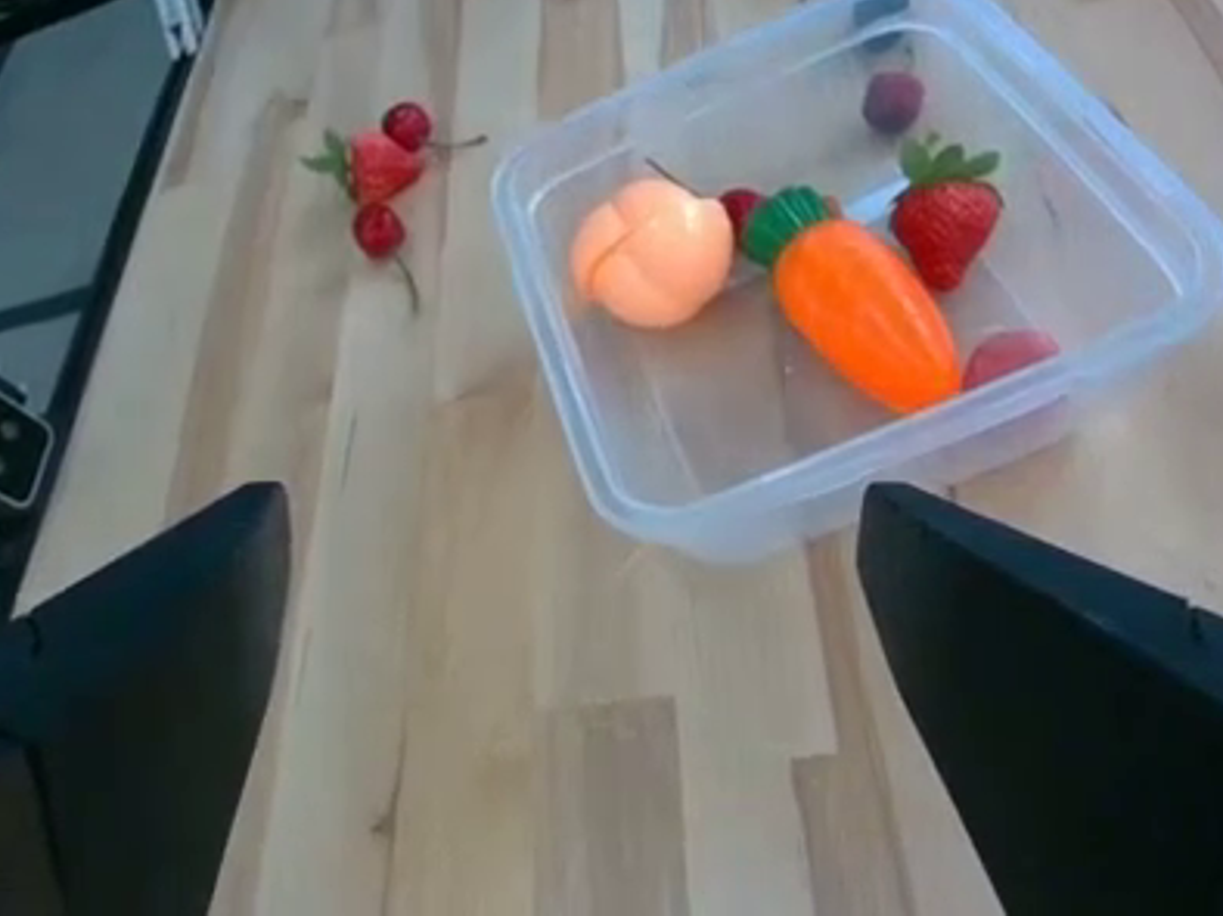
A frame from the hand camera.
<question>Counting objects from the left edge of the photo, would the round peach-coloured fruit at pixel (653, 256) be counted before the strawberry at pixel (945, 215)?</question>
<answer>yes</answer>
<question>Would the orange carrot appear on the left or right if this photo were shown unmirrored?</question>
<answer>right</answer>
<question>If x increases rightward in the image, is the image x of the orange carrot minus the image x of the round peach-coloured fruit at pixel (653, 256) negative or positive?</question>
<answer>positive</answer>
